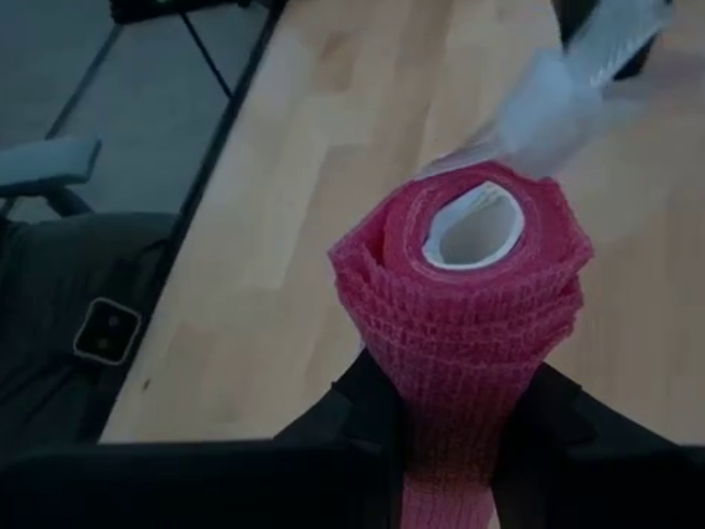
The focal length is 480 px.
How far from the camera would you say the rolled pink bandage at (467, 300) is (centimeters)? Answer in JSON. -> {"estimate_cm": 6.5}
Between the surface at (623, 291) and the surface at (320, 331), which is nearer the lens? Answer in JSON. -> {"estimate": "surface at (623, 291)"}
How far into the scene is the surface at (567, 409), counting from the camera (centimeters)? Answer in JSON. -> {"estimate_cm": 6.5}
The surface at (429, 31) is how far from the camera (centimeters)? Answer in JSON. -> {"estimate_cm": 42.8}
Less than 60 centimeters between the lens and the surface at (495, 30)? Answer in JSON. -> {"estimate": true}
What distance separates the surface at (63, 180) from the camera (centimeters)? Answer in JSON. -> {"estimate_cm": 77.2}
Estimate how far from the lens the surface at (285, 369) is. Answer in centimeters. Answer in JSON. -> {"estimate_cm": 33.2}
